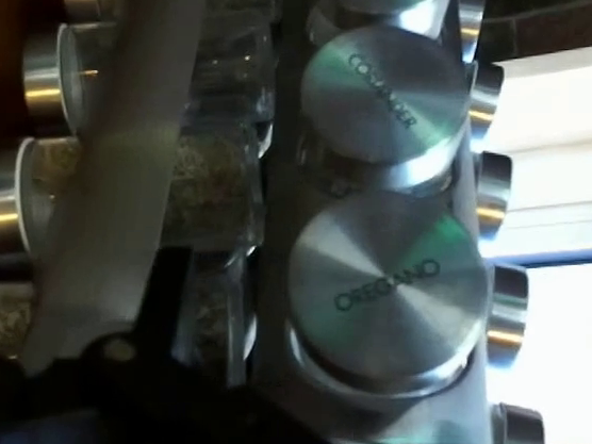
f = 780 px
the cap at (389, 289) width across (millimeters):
47
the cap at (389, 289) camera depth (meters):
0.18
